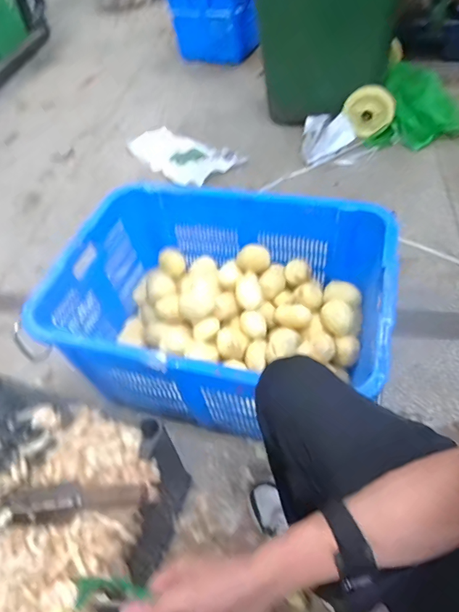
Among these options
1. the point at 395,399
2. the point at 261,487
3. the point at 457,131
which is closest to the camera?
the point at 261,487

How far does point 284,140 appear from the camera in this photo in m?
1.603

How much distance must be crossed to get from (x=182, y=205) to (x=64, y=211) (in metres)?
0.858

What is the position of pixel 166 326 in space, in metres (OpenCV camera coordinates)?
(-0.148, 0.048, 0.971)

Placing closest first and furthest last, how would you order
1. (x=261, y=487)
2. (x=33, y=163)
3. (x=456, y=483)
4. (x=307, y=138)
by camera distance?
(x=456, y=483) < (x=261, y=487) < (x=307, y=138) < (x=33, y=163)

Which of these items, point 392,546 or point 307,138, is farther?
point 307,138

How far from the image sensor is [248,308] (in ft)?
3.155

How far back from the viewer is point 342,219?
86.2 cm

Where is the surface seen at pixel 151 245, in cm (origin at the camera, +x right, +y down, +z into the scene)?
(-21.0, -16.2, 111.7)

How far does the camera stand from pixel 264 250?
1041 mm

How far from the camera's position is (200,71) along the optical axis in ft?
7.562

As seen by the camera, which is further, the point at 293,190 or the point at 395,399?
the point at 293,190

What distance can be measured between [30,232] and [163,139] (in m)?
0.679

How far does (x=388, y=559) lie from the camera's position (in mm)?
373

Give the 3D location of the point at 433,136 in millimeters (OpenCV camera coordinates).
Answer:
(699, -580, 1422)

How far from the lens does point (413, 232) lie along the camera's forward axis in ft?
4.344

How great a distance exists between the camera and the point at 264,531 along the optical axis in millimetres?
783

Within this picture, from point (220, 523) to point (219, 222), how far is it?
0.674 m

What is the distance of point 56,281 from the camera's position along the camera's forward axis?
0.866m

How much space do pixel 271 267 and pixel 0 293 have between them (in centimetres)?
89.4

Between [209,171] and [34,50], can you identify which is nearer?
[209,171]

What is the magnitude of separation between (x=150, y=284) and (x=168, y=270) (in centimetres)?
6.1

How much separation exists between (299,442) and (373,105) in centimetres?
143.0
